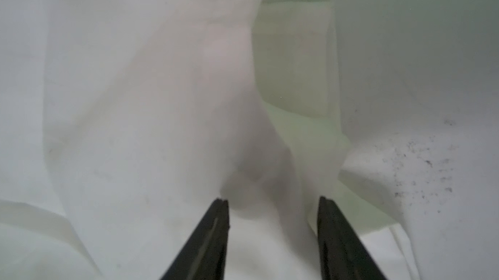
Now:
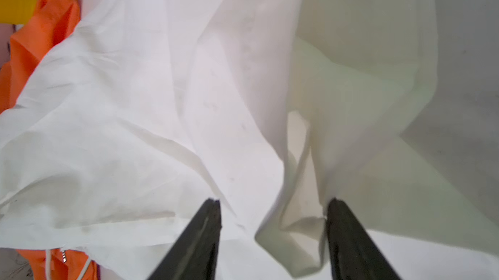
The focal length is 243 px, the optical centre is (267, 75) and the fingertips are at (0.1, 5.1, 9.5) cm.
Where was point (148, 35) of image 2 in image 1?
[5, 57]
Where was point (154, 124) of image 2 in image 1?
out of view
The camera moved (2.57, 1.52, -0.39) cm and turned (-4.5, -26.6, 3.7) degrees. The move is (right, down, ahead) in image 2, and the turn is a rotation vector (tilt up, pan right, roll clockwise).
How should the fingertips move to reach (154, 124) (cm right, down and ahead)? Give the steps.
Match in image 1: out of view, so can't triangulate
Depth by eye ≈ 21.1 cm
Right of the camera ≈ -9.8 cm
Down from the camera ≈ 4.0 cm
Offset = (right, down, depth) - fingertips = (-9.8, 4.0, 21.1) - (0.1, 5.1, 9.5) = (-9.9, -1.1, 11.6) cm
Between the fingers? no
